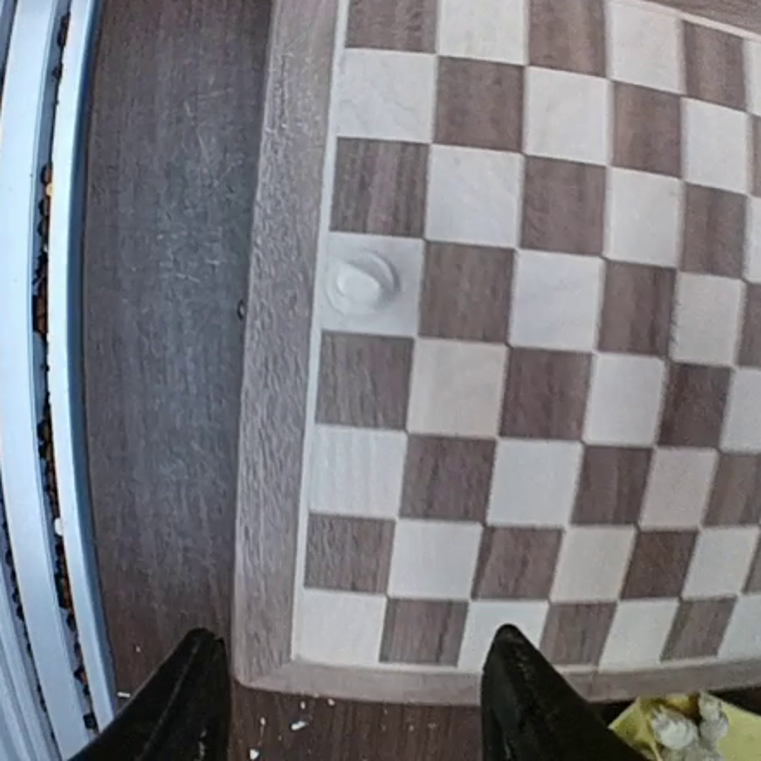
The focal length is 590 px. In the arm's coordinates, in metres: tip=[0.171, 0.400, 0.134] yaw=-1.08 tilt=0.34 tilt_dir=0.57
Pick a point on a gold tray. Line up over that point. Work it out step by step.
Gold tray: at (756, 739)
Where the gripper would land: (362, 485)
Offset right in the picture ≈ 0.223 m
Offset up in the picture ≈ -0.185 m
Picture right, in the arm's axes = (cos(yaw), sin(yaw)) = (cos(-1.08), sin(-1.08)) = (0.471, -0.882)
Picture up, in the arm's axes = (-sin(yaw), cos(yaw)) = (0.882, 0.471)
Move = offset right · picture right + offset up · picture up = 0.223 · (0.471, -0.882) + (-0.185) · (0.882, 0.471) = (-0.058, -0.284) m
Goal = tip + move = (0.171, 0.400) + (-0.058, -0.284) = (0.113, 0.116) m
Distance to move = √((-0.058)² + (-0.284)²) = 0.290 m
Lined up before the move (within 0.02 m)? 0.290 ≥ 0.02, so no
